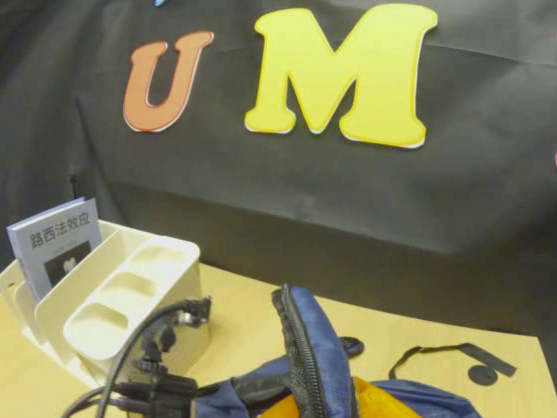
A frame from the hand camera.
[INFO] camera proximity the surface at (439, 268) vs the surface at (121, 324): The surface at (121, 324).
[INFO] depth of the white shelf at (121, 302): 39cm.
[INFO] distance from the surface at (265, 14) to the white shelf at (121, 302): 67cm.
